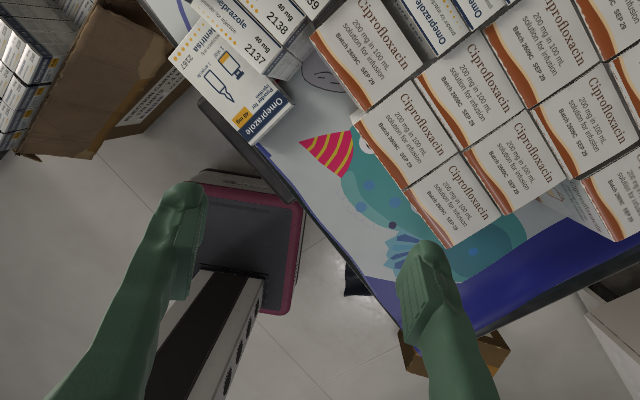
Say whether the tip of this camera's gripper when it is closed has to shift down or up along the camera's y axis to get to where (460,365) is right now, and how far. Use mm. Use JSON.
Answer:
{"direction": "down", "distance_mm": 27}

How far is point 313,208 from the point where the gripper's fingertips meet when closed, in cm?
24.3

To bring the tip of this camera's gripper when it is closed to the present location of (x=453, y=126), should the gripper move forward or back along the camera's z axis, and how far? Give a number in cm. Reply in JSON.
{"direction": "forward", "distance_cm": 9.2}

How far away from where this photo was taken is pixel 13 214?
1.225 metres

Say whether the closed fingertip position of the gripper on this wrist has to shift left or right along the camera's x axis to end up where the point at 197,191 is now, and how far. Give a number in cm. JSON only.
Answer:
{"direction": "left", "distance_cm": 4.2}

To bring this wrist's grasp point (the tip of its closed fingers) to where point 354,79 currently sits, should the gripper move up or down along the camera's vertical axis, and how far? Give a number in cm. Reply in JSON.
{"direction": "up", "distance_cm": 10.6}

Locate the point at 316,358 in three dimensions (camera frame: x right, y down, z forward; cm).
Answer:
(-1.6, 71.8, 136.6)

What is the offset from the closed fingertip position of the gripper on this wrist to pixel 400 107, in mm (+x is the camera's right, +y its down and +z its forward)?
(65, -87, 89)

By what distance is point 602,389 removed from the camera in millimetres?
1316

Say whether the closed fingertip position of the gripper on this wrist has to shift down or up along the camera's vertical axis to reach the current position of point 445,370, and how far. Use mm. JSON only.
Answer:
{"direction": "down", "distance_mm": 30}

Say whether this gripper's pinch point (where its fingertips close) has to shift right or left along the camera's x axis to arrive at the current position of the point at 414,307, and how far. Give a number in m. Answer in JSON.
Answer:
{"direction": "right", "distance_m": 0.039}

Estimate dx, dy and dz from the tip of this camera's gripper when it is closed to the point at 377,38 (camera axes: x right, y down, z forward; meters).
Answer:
(0.045, -0.131, 0.076)

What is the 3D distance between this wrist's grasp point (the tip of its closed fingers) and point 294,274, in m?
0.862

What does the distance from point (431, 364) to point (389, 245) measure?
0.297 metres

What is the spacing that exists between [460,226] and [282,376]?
4.745 feet

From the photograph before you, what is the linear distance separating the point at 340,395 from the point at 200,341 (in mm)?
1026

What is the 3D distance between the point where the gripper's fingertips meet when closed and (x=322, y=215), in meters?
0.246

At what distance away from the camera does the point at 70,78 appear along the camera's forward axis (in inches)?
20.86

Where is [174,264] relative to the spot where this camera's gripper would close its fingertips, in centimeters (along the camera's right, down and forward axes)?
(-3.8, 0.1, -4.6)

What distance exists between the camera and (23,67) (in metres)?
0.483
